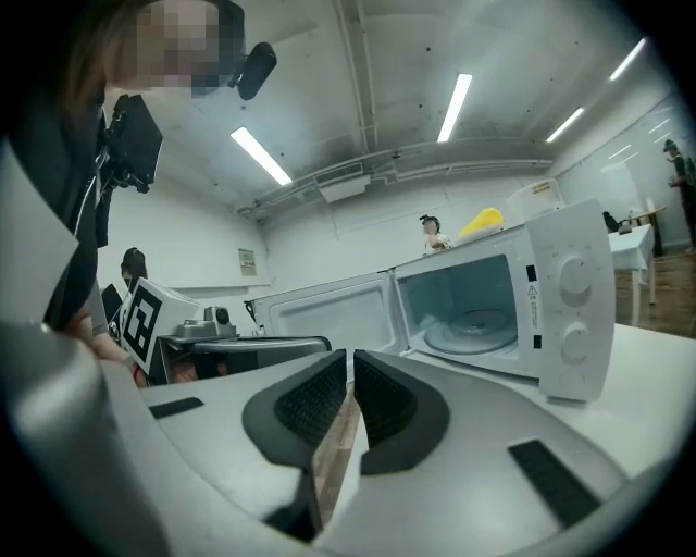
Q1. How far is pixel (235, 169) from the plate at (477, 326) in feet?
A1. 11.2

Q2. How far is pixel (309, 174) from pixel (373, 223) in feet?
A2. 5.3

Q3. How far is pixel (372, 295) from pixel (352, 217) in feet?
A3. 10.9

Q4. How far is pixel (288, 146) from pixel (372, 247) in feet?
A4. 8.1

